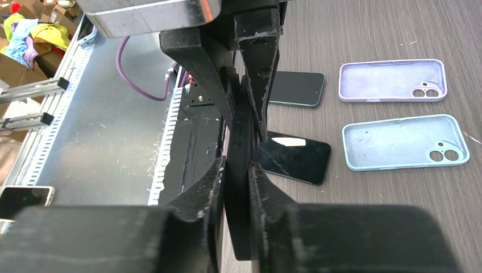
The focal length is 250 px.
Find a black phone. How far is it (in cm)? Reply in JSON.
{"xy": [293, 156], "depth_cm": 40.1}
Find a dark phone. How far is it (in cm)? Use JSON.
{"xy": [296, 90], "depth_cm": 44.9}
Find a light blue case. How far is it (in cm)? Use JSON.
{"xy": [417, 141], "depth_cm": 35.3}
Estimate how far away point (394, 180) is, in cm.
34.5
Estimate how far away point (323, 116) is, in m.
0.42
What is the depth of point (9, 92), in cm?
74.6
